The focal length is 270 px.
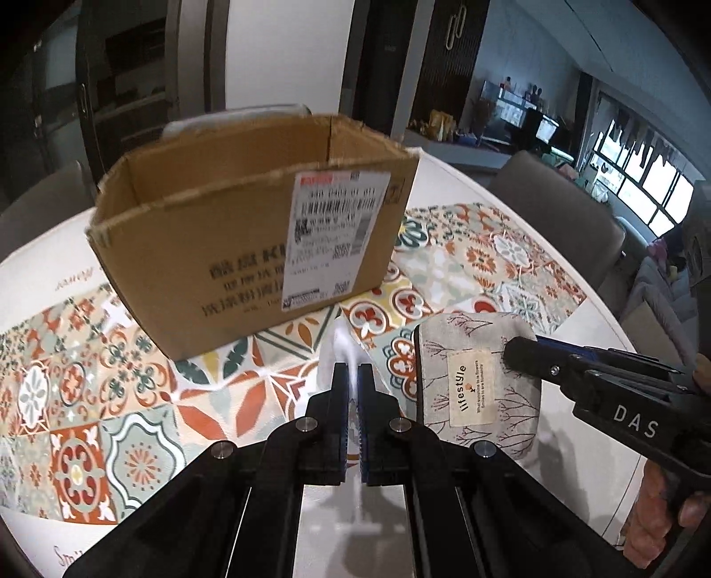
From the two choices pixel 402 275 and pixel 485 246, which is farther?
pixel 485 246

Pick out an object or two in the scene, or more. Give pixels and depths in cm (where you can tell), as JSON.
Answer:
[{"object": "open cardboard box", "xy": [249, 231], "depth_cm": 15.7}, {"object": "thin white cloth", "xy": [345, 345]}, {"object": "pouch", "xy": [476, 378], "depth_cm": 14.8}]

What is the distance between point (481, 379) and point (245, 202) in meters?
0.172

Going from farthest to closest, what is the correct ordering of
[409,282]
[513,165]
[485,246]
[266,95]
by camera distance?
1. [266,95]
2. [513,165]
3. [485,246]
4. [409,282]

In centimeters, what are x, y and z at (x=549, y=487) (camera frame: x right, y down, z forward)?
(19.2, 17.9, 16.6)

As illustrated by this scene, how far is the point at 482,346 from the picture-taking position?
152 millimetres

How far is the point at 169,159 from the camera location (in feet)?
0.638

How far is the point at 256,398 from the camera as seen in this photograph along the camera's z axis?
204 mm

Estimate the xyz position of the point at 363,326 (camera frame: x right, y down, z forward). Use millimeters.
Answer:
(11, 23, 264)

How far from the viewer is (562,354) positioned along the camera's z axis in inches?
4.08

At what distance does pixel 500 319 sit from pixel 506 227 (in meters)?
0.389

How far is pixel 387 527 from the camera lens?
0.489ft

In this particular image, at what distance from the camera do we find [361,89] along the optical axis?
2665 millimetres

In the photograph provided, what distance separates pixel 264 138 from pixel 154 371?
254 mm

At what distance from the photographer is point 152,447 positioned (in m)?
0.155

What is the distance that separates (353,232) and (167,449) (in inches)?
9.22

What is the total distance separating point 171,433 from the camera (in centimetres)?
16.9

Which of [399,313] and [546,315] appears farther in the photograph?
[546,315]
